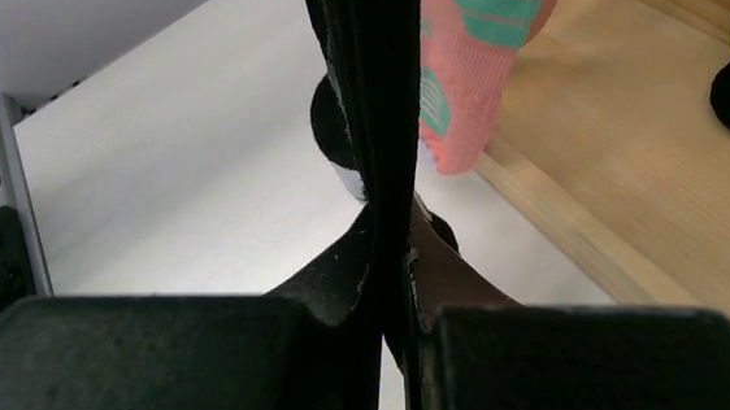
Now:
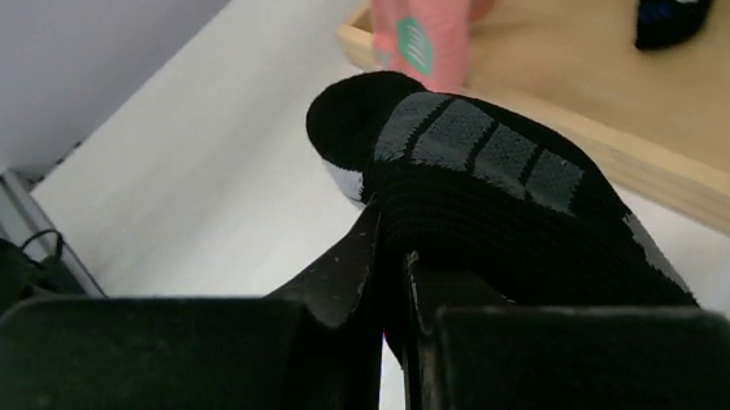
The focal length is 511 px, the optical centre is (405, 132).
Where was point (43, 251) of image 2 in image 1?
[5, 198]
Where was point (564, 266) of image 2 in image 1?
moved
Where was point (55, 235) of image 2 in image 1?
[20, 181]
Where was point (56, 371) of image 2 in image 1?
on the gripper
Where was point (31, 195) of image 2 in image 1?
[14, 128]
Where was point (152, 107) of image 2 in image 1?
[153, 62]
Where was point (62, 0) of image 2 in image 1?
out of view
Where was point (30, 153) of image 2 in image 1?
[25, 82]
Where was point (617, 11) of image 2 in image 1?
[685, 85]
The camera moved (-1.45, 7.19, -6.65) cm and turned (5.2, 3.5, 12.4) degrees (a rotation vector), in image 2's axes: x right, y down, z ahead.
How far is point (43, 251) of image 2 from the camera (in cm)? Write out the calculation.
Same point in image 1: (5, 198)
Lens distortion: small
With the camera's turn undone = (5, 198) rotated by (-5.2, -3.5, -12.4) degrees = (-28, 345)
Shift in y = 345 - 251 = 94 px
Pixels from centre = 345 - 132 = 213 px
Depth = (focal length * move down - pixels from centre * move ahead) / shift = (511 * 7.19 - 213 * (-6.65)) / 94 = (3674.09 - (-1416.45)) / 94 = 5090.54 / 94 = 54.2 cm
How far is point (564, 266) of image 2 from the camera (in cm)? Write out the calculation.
Same point in image 1: it moved, so can't triangulate
Estimated depth ≈ 9.9 cm
